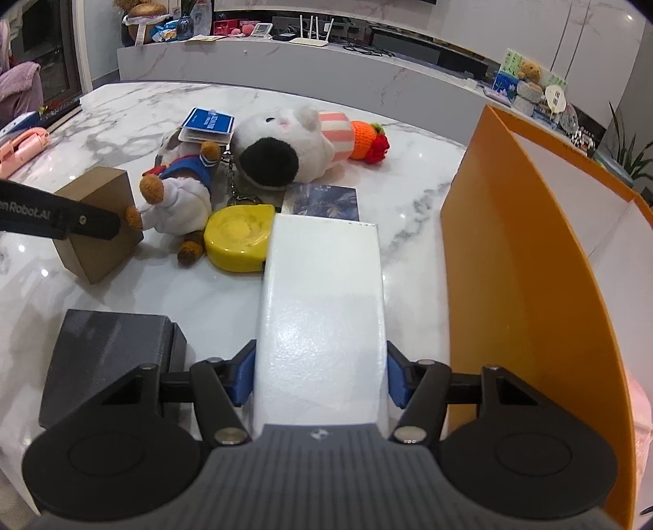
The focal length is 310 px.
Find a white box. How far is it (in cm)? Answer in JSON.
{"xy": [323, 301], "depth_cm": 12.4}
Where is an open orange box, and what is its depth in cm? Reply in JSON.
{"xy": [514, 252], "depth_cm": 12.9}
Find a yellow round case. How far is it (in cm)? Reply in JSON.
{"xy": [237, 236], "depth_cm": 19.7}
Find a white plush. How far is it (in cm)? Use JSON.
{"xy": [294, 138], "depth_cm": 21.0}
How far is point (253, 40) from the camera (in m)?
1.309
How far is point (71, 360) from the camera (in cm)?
11.7
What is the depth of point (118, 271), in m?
0.189
